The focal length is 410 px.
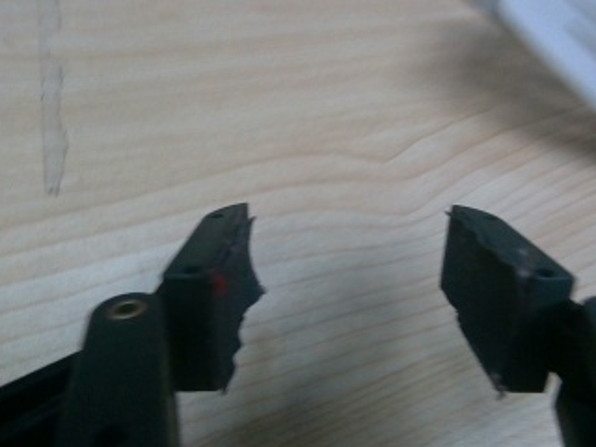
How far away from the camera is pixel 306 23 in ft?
0.67

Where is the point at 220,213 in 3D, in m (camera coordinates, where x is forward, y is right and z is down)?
(0.096, -0.018, -0.002)

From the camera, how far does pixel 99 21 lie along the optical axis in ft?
0.65

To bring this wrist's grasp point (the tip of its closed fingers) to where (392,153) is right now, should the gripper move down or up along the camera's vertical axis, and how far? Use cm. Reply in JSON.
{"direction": "up", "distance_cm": 3.5}

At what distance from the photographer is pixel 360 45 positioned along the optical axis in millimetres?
197

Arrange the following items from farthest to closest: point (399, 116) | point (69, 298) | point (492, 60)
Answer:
point (492, 60), point (399, 116), point (69, 298)

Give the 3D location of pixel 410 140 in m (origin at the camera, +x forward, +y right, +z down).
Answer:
(0.164, 0.046, -0.034)

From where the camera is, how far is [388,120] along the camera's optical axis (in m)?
0.17

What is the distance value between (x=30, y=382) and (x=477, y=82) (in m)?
0.20

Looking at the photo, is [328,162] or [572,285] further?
[328,162]

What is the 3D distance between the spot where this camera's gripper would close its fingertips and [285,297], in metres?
0.03

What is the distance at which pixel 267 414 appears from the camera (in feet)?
0.36

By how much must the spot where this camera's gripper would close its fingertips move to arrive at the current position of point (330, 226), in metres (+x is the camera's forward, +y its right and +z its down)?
(0.028, -0.002, -0.007)

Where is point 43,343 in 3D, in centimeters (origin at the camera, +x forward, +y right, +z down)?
(11.7, -7.2, 3.4)

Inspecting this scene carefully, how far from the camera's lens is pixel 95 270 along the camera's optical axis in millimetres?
129

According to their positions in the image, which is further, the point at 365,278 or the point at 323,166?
the point at 323,166

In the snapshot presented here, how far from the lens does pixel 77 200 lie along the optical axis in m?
0.14

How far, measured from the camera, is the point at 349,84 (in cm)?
18.1

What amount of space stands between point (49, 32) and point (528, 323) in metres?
0.23

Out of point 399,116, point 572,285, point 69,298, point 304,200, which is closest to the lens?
point 572,285

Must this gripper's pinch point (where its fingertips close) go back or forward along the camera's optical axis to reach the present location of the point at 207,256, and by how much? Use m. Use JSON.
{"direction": "back", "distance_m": 0.037}

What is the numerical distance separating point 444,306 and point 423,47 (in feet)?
0.44

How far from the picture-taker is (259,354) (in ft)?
0.38

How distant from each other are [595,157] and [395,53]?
99mm

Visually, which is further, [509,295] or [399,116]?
[399,116]

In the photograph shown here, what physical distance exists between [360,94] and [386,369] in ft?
0.38

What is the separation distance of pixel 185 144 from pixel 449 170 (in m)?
0.10
